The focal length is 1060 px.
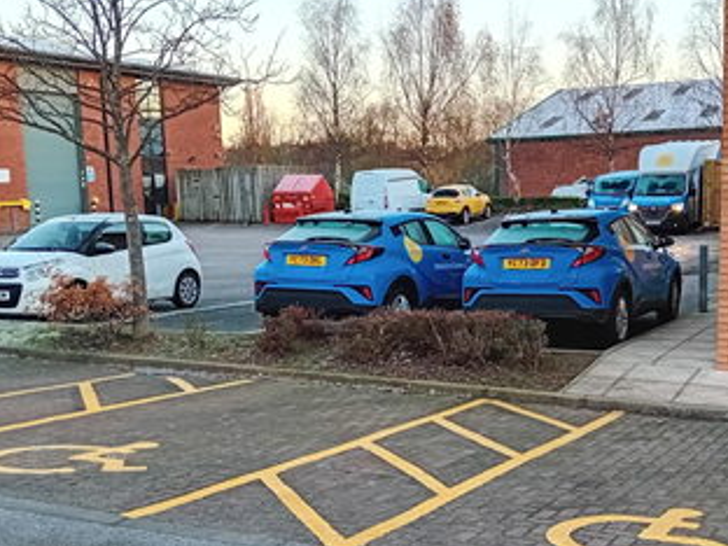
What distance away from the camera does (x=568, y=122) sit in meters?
60.1

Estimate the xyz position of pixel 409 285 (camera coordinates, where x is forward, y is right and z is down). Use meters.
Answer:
(12.98, 0.56, 0.16)

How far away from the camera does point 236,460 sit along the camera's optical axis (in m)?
7.53

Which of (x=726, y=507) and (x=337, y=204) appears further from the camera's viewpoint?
(x=337, y=204)

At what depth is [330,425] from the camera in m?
8.66

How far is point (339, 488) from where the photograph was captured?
6737 mm

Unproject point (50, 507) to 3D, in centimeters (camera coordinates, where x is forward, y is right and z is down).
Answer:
(639, -188, 141)

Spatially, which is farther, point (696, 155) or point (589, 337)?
point (696, 155)

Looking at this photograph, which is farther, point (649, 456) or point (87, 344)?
point (87, 344)

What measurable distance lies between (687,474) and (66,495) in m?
4.04

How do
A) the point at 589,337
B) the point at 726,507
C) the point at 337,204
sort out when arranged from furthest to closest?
1. the point at 337,204
2. the point at 589,337
3. the point at 726,507

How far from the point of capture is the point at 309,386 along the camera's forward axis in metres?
10.5

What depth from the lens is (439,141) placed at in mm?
52631

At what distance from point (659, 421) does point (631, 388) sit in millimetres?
870

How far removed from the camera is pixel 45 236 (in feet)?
51.5

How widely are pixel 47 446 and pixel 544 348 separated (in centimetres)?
524

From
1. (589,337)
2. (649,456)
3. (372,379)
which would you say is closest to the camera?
(649,456)

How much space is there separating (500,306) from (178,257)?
6.95m

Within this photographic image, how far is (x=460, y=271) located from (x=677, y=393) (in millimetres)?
5057

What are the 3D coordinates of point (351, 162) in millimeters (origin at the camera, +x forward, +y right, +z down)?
(53321, -594, -5448)

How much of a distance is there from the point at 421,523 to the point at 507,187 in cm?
5591

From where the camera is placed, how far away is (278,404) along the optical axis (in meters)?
9.60

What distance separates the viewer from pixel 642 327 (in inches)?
534
